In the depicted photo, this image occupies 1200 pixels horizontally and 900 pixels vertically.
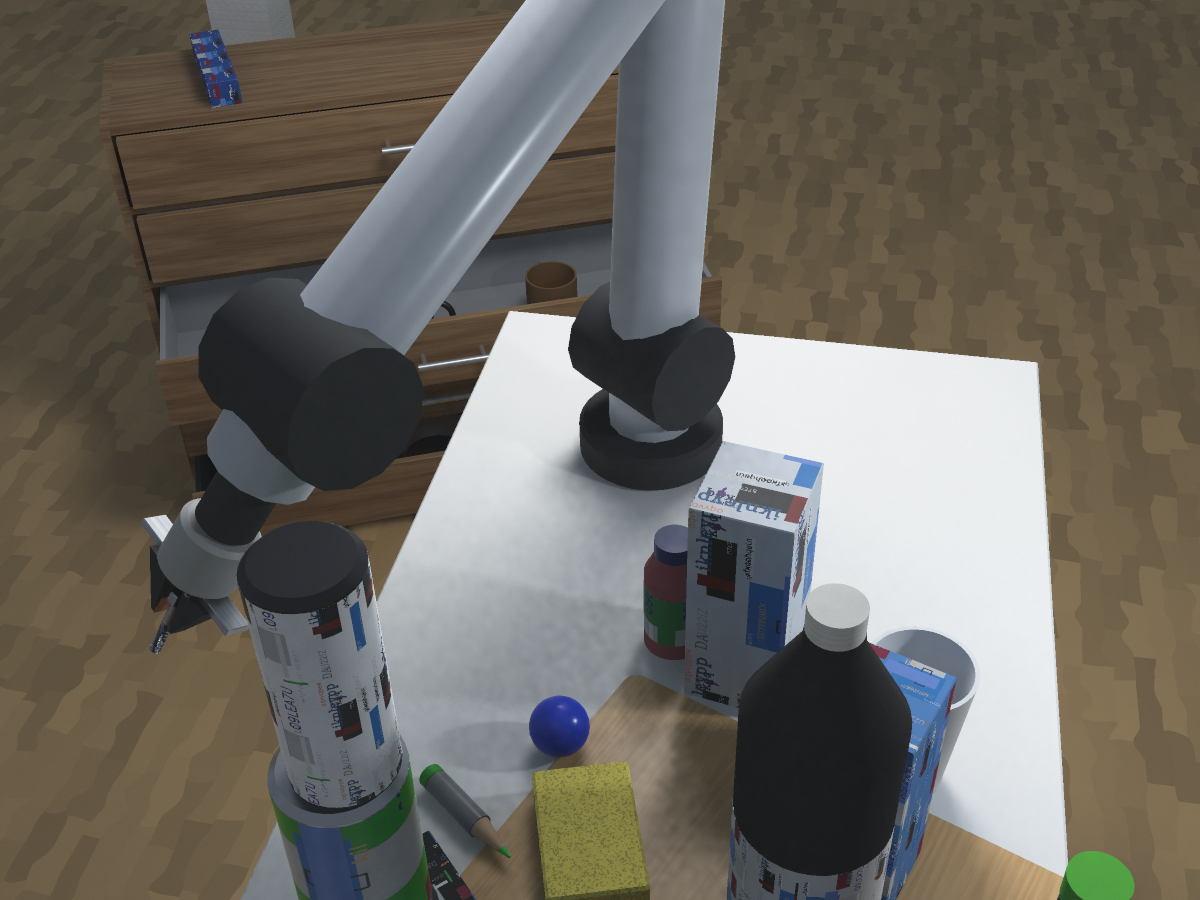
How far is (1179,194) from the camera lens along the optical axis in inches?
119.80

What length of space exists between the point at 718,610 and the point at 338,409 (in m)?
0.307

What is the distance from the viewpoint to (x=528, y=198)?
7.143 ft

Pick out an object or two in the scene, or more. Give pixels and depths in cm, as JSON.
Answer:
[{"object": "box", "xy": [747, 565], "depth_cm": 92.9}, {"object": "bottle", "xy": [666, 593], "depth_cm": 101.5}]

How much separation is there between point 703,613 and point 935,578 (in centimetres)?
24.6

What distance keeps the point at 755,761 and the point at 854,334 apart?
79.97 inches

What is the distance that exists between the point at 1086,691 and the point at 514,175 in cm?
140.7

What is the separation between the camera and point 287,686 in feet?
1.899

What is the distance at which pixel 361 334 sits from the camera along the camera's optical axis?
83.2 cm

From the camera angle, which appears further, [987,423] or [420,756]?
[987,423]

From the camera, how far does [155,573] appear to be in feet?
3.108

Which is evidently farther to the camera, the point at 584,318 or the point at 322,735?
the point at 584,318

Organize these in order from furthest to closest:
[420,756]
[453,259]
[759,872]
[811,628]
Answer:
[420,756] > [453,259] > [759,872] > [811,628]

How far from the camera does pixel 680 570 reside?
3.309ft

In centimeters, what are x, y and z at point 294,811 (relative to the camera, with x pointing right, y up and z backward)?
(-13.9, -16.4, -63.5)

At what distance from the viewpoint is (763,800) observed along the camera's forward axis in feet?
2.343

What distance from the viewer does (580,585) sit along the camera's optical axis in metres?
1.122

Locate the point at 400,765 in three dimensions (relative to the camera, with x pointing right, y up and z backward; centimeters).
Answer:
(-9.2, -14.5, -64.5)
